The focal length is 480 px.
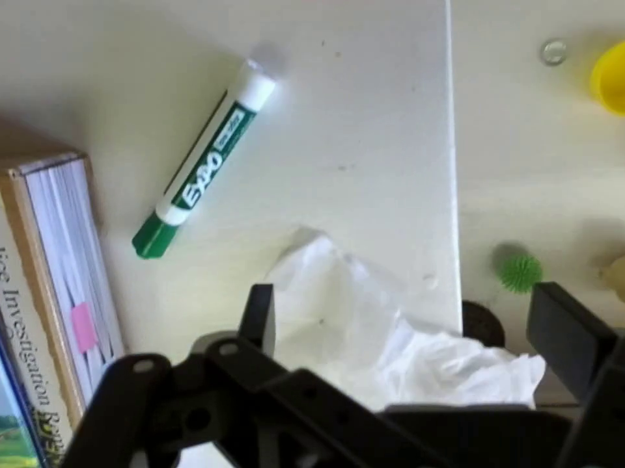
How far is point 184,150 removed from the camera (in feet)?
0.82

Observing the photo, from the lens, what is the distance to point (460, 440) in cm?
8.7

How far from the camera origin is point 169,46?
0.23 meters

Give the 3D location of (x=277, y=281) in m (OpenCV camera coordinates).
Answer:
(-0.019, 0.025, 0.256)

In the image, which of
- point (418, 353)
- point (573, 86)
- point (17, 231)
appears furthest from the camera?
point (573, 86)

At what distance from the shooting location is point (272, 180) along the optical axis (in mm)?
249

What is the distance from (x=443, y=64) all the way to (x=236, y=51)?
0.324 ft

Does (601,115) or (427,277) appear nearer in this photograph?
(427,277)

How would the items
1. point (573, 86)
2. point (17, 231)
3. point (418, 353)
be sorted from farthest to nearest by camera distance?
point (573, 86)
point (418, 353)
point (17, 231)

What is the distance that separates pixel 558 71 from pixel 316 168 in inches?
11.14

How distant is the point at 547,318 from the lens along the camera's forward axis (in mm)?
149

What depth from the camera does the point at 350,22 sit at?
223mm

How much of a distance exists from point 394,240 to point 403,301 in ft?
0.12

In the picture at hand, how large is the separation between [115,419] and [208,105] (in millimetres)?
181

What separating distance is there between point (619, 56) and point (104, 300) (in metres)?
0.43

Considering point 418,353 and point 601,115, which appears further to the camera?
point 601,115

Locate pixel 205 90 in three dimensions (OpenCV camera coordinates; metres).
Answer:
(-0.054, -0.072, 0.240)

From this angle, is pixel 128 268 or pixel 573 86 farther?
pixel 573 86

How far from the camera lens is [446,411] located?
97 mm

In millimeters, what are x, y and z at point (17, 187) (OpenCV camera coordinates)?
(-133, -21, 216)

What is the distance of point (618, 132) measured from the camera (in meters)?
0.41

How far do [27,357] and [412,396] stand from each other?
0.20 metres

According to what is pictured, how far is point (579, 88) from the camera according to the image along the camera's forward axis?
0.41m
